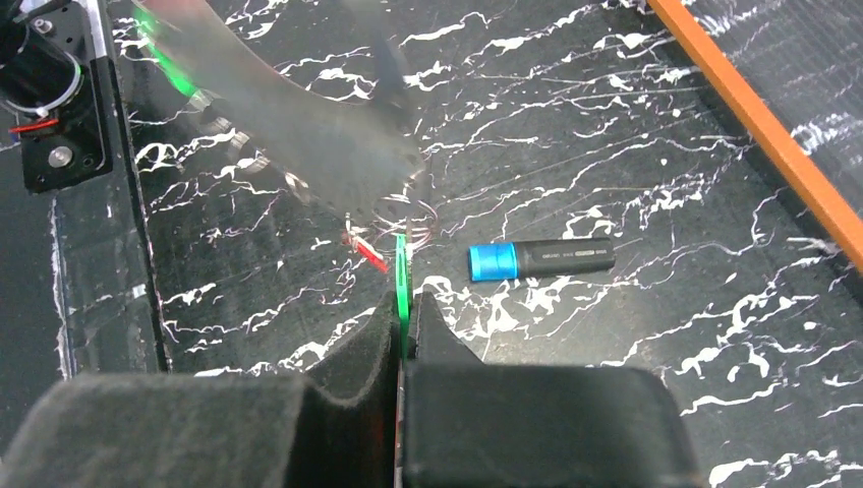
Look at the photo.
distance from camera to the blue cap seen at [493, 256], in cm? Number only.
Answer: 31.9
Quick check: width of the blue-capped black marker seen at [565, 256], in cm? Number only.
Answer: 2.5
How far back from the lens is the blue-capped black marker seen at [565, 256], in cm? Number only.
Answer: 31.8
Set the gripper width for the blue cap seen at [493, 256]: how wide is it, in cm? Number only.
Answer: 3.2
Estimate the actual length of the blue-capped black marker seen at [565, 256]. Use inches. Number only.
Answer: 4.1
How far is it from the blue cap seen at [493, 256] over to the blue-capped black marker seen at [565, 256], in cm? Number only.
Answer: 5.2
